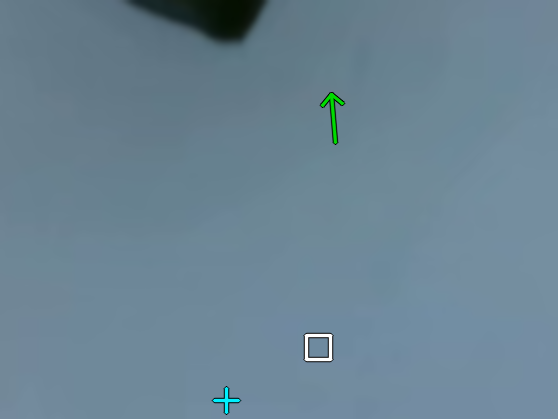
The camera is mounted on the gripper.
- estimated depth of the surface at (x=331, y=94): 0.284 m
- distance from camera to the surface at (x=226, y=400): 0.300 m
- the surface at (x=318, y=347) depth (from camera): 0.298 m
